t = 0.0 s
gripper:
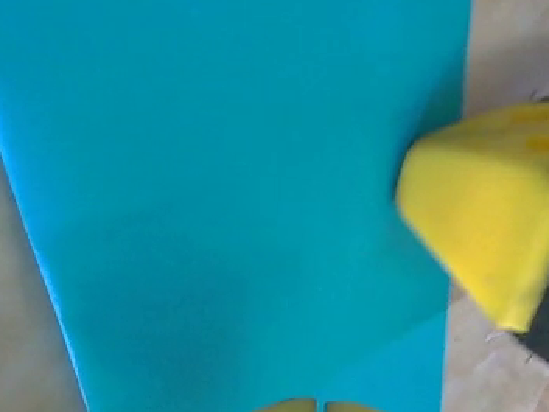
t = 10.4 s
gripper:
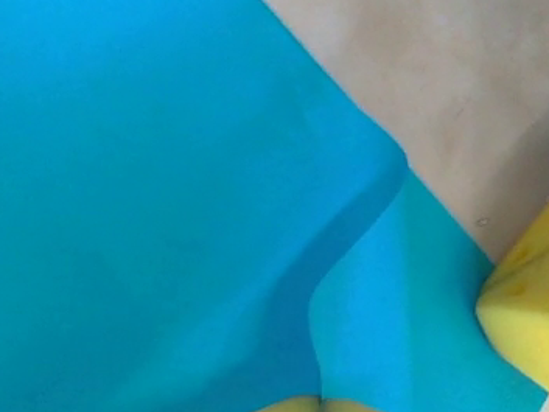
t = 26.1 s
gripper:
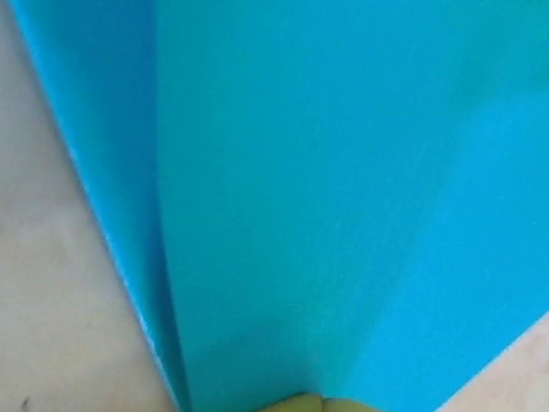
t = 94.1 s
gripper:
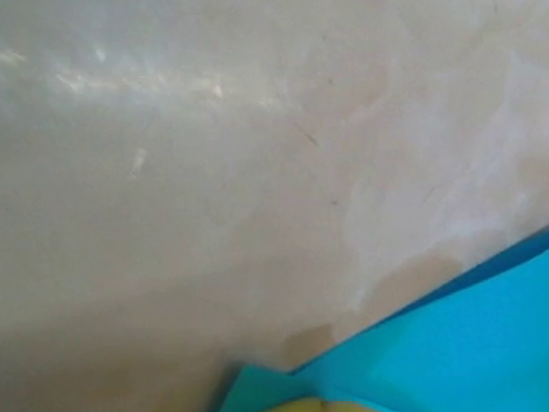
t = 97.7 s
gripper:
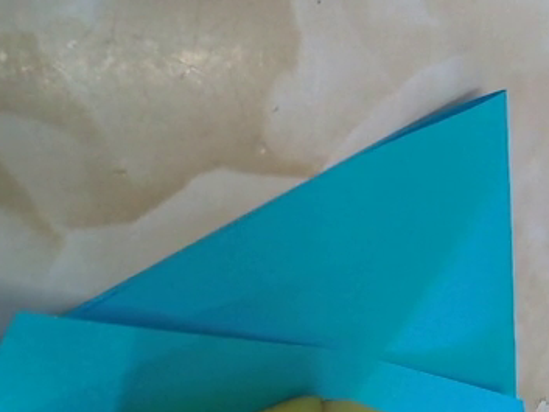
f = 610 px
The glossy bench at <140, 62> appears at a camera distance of 6.5 cm.
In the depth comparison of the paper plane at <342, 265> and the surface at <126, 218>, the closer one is the surface at <126, 218>.
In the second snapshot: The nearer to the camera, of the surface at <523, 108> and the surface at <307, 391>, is the surface at <307, 391>.
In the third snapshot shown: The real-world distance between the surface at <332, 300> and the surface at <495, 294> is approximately 4.5 cm.
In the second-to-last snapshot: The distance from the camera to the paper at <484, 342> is 11.7 cm.
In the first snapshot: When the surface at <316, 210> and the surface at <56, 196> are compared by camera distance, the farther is the surface at <316, 210>.
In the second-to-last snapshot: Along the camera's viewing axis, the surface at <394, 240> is 9.4 cm out.
